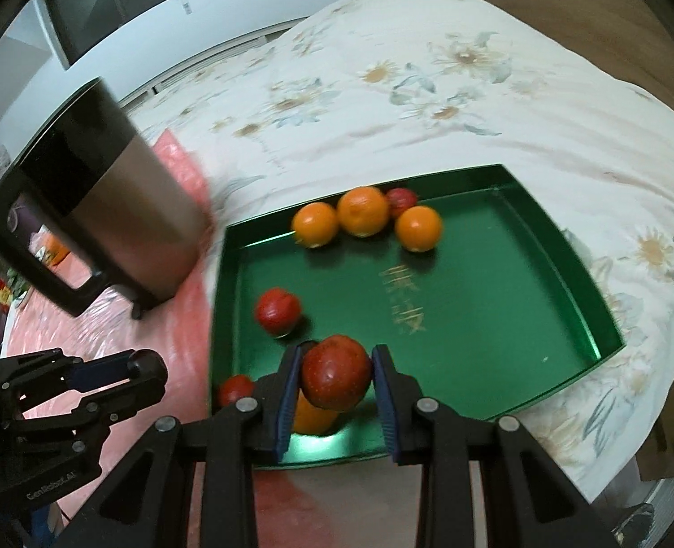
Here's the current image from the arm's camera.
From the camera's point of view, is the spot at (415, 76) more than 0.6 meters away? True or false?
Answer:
False
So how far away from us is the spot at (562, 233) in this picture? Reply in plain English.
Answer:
It's 0.176 meters away.
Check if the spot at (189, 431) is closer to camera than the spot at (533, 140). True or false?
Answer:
True
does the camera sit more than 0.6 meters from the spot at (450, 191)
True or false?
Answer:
False
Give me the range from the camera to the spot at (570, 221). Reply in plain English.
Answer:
It's about 0.208 meters away.
